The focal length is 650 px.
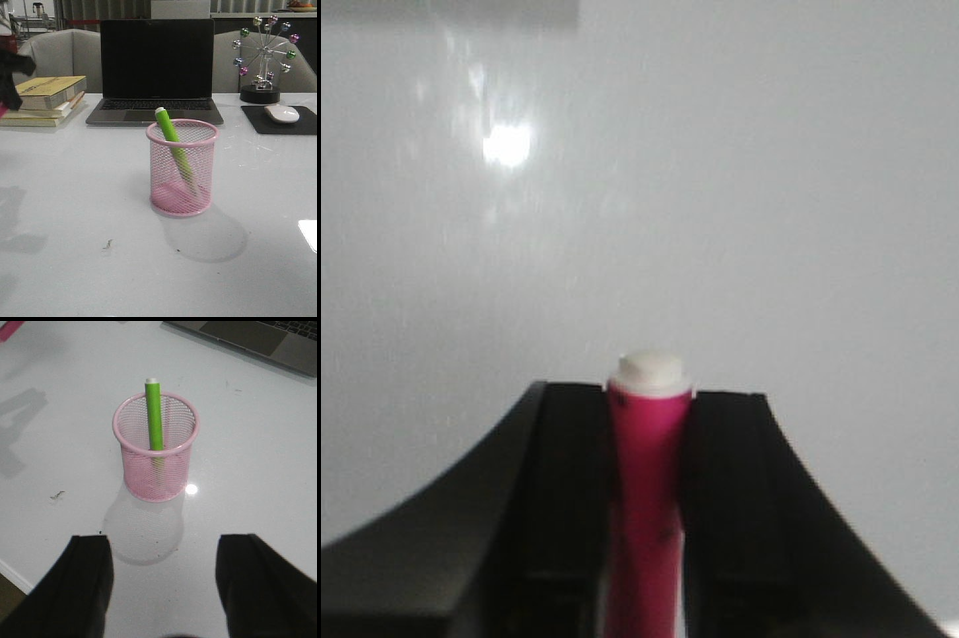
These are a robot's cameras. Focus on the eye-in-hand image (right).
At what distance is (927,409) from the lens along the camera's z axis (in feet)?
0.780

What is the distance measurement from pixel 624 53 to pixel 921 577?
0.221 m

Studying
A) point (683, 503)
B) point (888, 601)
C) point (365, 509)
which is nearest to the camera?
point (888, 601)

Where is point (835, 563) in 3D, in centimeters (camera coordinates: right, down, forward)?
(2.2, 2.8, 7.6)

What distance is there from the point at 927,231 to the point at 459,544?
0.228 m

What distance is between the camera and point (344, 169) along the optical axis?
0.246m

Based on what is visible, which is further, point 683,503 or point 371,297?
point 371,297

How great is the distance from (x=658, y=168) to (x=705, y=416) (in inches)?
6.44

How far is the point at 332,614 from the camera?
61mm

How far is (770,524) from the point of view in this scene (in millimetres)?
82

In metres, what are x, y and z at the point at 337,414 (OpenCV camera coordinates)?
(-0.105, 0.033, 0.231)

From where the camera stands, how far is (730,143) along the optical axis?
9.98 inches

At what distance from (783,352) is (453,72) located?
0.548 feet

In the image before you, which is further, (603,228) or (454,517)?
(603,228)

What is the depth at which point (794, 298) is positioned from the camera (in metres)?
0.244

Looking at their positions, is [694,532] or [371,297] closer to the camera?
[694,532]

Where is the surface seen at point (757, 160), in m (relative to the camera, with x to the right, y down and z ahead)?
(0.046, -0.062, 0.253)

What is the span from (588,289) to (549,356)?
2.9 centimetres

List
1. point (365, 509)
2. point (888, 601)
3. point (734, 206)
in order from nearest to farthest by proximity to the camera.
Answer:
point (888, 601)
point (365, 509)
point (734, 206)

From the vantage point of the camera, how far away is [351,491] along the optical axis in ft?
0.743

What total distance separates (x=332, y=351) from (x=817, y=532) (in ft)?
0.661

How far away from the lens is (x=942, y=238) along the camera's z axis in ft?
0.820

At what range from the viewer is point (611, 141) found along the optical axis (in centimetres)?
25.2
